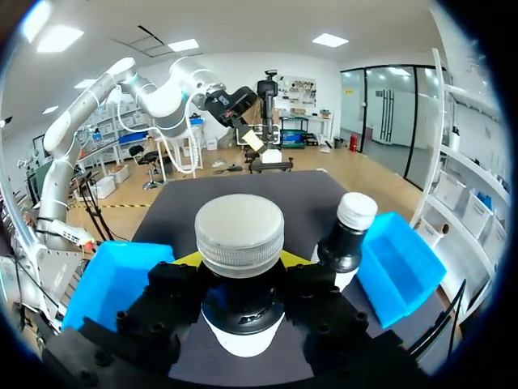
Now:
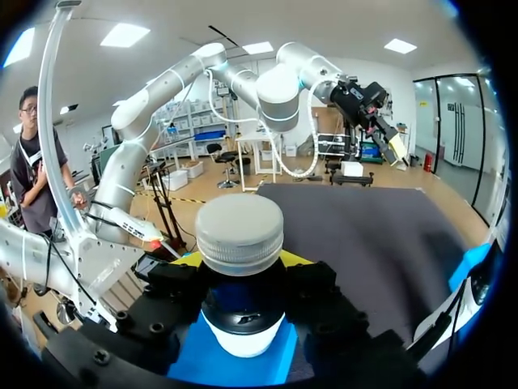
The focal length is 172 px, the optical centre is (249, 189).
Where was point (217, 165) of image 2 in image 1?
[140, 167]
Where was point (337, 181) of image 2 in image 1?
[257, 169]
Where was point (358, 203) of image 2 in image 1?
[246, 189]
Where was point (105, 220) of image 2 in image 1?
[50, 232]
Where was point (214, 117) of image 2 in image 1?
[136, 118]
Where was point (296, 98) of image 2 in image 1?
[180, 108]
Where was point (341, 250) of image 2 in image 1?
hidden
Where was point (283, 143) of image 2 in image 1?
[204, 138]
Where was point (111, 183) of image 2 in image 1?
[49, 199]
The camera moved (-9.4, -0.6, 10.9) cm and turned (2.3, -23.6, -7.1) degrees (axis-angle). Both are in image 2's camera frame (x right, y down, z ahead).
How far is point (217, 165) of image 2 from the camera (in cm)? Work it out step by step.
Match in image 1: (140, 167)
Lens distortion: too large to triangulate
Depth by eye ≈ 371.0 cm
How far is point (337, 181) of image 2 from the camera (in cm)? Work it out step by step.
Match in image 1: (257, 169)
Lens distortion: too large to triangulate
Depth by eye ≈ 217.8 cm
